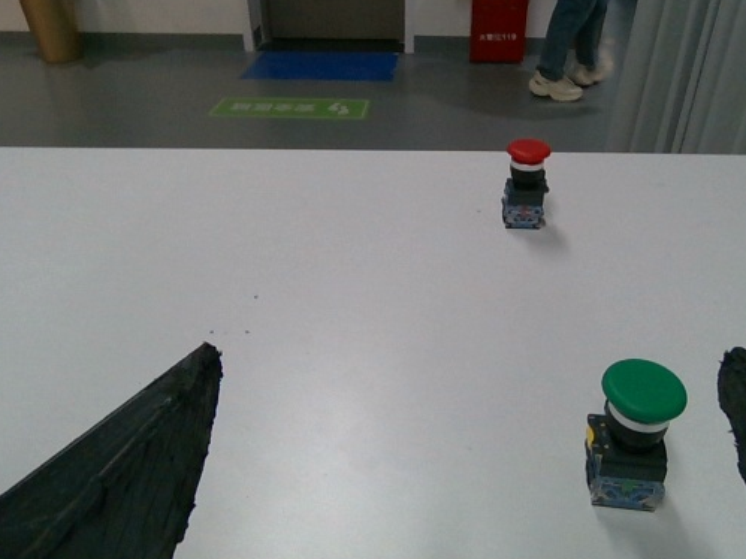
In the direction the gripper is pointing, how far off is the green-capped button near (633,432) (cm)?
11.5 cm
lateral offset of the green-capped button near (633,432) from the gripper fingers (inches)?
3.7 in to the right
